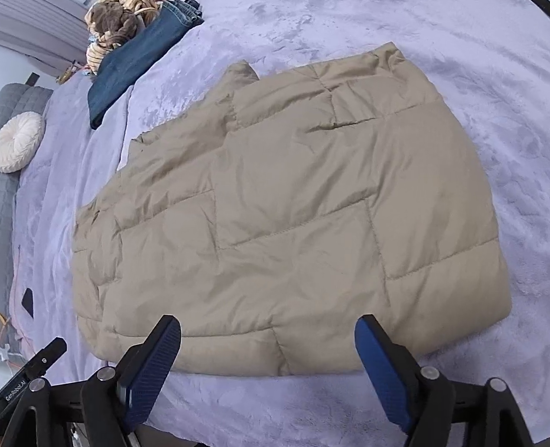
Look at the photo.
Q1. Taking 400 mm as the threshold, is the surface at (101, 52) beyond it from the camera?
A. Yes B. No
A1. A

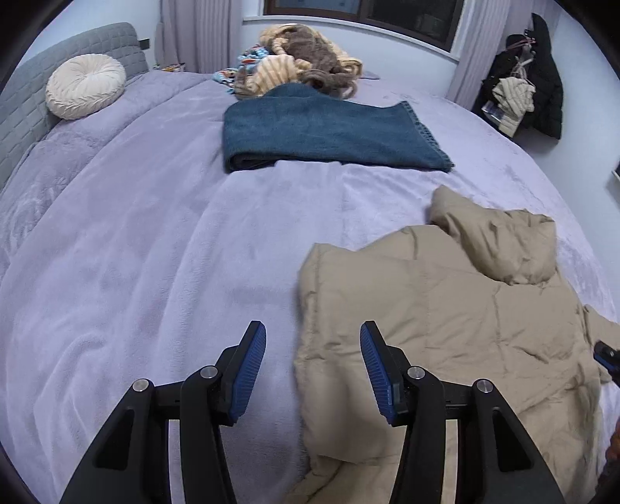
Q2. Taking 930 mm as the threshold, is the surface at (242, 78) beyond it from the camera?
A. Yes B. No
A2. B

